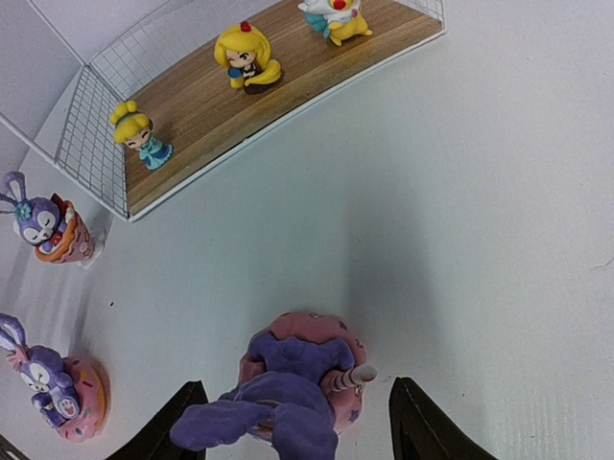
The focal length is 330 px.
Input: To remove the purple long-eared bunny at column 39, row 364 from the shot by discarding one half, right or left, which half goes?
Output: Left.
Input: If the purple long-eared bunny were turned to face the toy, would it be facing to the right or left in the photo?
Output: Right.
